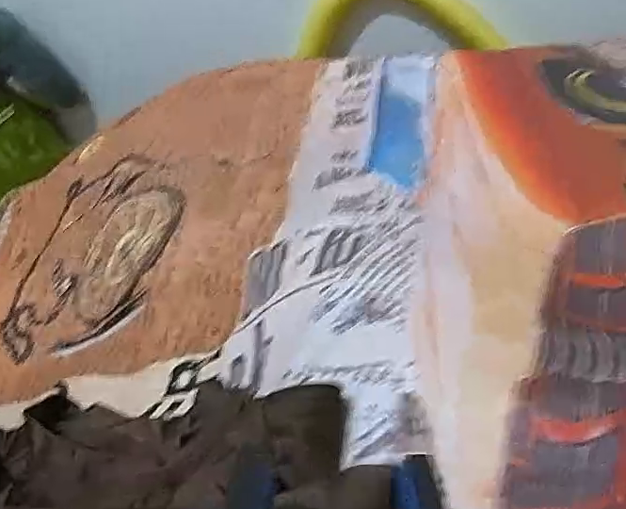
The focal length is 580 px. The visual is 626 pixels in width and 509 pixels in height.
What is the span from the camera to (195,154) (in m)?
0.557

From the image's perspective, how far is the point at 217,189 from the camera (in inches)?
19.57

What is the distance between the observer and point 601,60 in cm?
45.6

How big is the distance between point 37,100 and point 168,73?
397 millimetres

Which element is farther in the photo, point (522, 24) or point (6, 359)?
point (522, 24)

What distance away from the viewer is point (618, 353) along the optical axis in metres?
0.206

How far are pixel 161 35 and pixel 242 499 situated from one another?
4.799ft

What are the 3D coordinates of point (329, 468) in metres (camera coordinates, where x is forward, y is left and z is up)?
(0.186, -0.005, -0.072)

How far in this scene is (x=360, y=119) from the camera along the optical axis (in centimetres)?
50.3

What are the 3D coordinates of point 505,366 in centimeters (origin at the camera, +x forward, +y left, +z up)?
(20.2, -7.0, -4.0)

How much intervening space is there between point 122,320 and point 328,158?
0.681 feet

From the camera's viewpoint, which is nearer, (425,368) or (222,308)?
(425,368)

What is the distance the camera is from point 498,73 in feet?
1.540

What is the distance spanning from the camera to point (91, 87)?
4.997 feet

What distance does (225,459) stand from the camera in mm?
204

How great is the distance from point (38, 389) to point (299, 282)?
264 millimetres

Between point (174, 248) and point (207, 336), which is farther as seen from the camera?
point (174, 248)

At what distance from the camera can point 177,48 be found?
139.3cm

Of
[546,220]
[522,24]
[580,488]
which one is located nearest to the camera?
[580,488]

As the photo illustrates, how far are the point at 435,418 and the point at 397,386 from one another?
0.85 inches

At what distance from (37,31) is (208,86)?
110.5 cm

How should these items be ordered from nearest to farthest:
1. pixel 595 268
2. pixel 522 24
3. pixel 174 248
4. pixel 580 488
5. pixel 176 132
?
1. pixel 580 488
2. pixel 595 268
3. pixel 174 248
4. pixel 176 132
5. pixel 522 24

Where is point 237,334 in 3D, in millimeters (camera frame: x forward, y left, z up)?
(331, 43, -45)
